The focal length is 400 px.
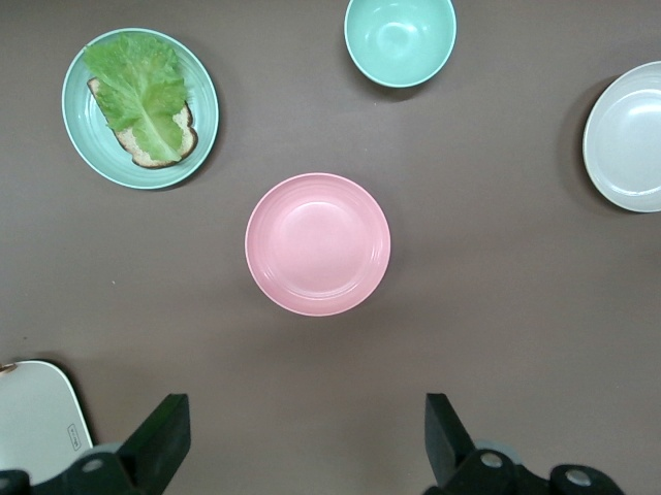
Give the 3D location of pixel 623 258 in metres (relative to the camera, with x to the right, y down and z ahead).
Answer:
(0.422, 0.009, 0.578)

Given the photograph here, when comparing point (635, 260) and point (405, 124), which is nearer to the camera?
point (405, 124)

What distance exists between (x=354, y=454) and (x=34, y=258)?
0.553 meters

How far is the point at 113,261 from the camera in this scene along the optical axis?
56.5 cm

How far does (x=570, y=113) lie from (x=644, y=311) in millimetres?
316

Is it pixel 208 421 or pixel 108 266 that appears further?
pixel 208 421

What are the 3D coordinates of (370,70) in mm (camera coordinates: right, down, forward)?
(46, -229, 503)

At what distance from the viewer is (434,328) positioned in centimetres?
59.0

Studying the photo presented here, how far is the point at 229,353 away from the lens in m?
0.591

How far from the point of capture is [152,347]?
58.7 cm

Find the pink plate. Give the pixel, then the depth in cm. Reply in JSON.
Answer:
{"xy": [318, 243], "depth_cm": 56.5}

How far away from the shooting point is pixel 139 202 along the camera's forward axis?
0.553 metres

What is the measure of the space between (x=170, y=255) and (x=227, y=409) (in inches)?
9.80

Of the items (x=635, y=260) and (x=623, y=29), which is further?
(x=635, y=260)

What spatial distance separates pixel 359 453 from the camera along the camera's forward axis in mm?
620

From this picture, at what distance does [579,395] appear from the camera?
611mm

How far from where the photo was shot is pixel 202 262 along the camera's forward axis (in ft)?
1.868

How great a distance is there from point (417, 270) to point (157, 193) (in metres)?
0.381
